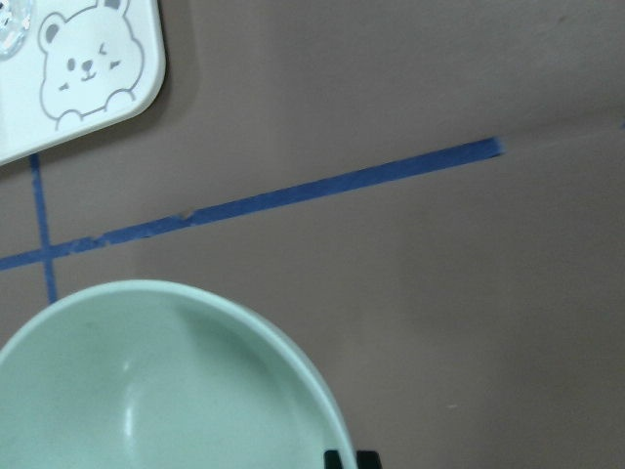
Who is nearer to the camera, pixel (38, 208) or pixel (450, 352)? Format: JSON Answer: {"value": "pixel (450, 352)"}
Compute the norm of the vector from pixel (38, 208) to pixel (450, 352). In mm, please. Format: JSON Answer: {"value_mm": 314}
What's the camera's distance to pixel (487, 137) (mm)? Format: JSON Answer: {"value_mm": 223}
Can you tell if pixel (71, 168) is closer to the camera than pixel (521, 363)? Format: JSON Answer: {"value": false}
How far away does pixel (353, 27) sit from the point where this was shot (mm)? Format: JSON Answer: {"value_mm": 251}
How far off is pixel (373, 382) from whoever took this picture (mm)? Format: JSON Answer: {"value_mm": 244}
